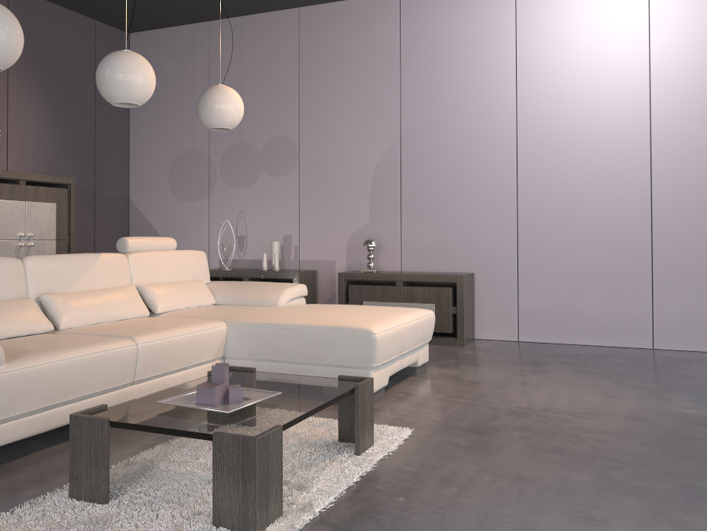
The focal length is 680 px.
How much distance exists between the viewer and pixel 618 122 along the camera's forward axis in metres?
5.17

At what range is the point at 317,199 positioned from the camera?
6.20 m

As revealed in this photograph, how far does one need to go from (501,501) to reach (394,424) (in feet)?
3.12

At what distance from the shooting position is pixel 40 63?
595cm

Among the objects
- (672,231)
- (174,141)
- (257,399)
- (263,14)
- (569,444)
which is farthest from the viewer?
(174,141)

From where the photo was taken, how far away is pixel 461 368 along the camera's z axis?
444 centimetres

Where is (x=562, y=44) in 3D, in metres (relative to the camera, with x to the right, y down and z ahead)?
(1.66, -1.76, 5.30)

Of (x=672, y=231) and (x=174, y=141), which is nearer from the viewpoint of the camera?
(x=672, y=231)

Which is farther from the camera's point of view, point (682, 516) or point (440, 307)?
point (440, 307)

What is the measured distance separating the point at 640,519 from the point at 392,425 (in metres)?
1.23

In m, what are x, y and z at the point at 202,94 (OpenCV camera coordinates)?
(-0.97, -1.10, 4.30)

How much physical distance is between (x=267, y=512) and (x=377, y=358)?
59.3 inches

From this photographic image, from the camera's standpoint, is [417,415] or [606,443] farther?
[417,415]

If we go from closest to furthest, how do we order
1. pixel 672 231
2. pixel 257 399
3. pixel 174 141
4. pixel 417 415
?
1. pixel 257 399
2. pixel 417 415
3. pixel 672 231
4. pixel 174 141

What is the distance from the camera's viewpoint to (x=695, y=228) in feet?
16.4

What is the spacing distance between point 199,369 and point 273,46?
3790 millimetres

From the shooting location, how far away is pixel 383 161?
19.5 ft

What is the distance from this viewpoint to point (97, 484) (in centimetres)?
218

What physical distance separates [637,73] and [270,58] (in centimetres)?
324

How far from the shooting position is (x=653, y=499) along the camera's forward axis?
88.2 inches

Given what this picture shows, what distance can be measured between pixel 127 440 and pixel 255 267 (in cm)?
366

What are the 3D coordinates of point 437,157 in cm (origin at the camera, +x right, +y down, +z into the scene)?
(72, -92, 574)

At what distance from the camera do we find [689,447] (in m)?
2.78
